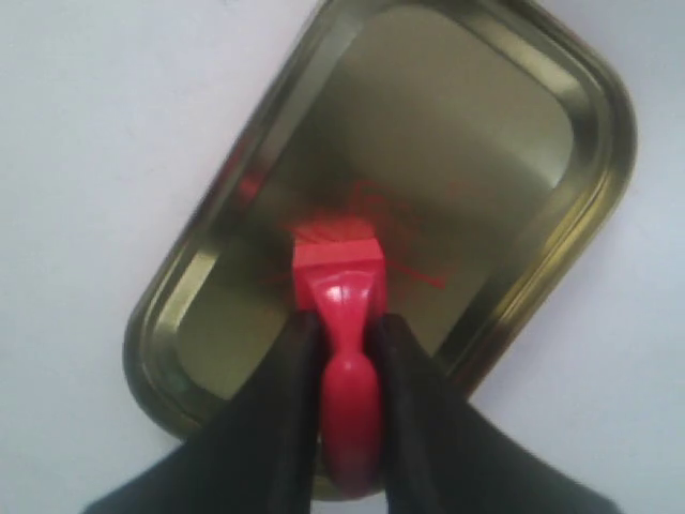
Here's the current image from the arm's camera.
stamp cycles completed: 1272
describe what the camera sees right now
A gripper's dark fingers are holding a red stamp-like object over a shallow gold metal tray or lid on a pale surface.
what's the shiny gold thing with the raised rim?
It looks like a shallow metal tray or tin lid with rounded corners.
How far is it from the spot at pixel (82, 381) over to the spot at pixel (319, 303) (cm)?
8.2
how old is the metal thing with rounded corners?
Can't tell from a photo.
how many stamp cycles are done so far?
1272 stamp cycles are done.
